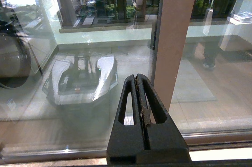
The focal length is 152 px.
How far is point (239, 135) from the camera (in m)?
1.23
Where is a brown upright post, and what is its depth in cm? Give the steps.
Pixel: (172, 46)
Endpoints: (154, 48), (181, 55)
Span in pixels = √((181 − 154)² + (55 − 48)²) = 28 px
True span ≈ 10.0 cm
Distance from the camera = focal length × true span / span in pixels = 152 × 10.0 / 28 = 54.3 cm
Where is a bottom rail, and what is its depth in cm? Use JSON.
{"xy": [219, 136], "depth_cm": 120.5}
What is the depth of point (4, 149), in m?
1.05
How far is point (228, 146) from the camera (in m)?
1.31
